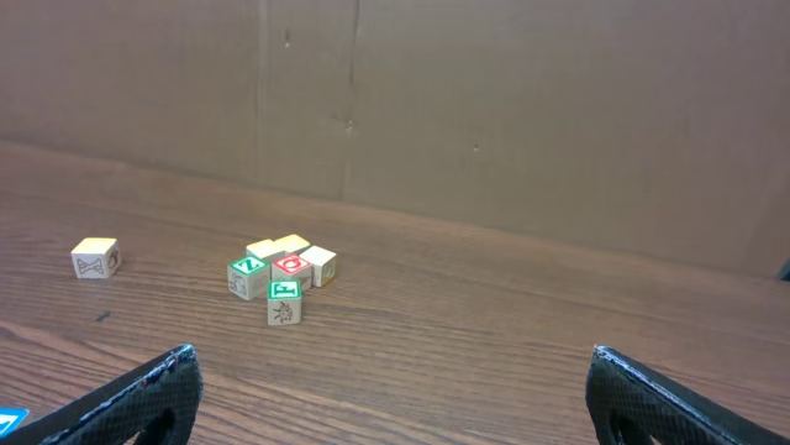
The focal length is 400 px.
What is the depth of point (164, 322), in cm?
35.9
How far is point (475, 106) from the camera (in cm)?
56.6
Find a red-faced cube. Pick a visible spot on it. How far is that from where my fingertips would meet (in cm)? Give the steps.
Where the fingertips would meet: at (390, 368), depth ≈ 9.5 cm
Red-faced cube: at (291, 267), depth ≈ 40.8 cm
Ahead = object depth - fingertip depth = 40.8 - 9.5 = 31.3 cm
Right of the fingertips ≈ -10.1 cm
Down from the fingertips ≈ 1.3 cm
Total distance = sqrt(ahead^2 + right^2 + down^2) = sqrt(31.3^2 + (-10.1)^2 + 1.3^2) = 32.9 cm
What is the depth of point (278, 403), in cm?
29.8
